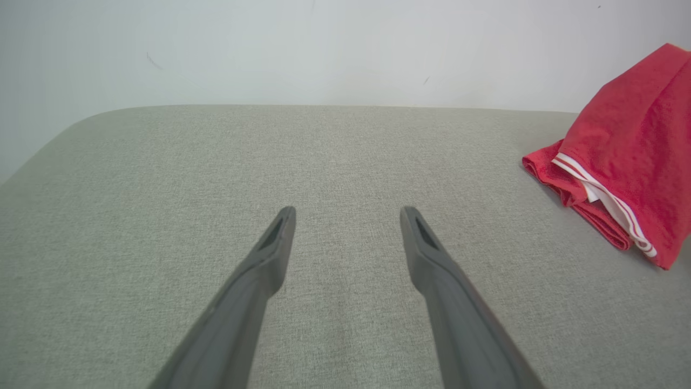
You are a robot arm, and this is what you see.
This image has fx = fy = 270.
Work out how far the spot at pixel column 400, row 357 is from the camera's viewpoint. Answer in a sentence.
It's roughly 17.0 cm from the lens.
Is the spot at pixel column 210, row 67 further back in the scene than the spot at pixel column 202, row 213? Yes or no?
Yes
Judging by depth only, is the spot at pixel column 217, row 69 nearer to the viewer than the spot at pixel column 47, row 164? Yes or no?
No
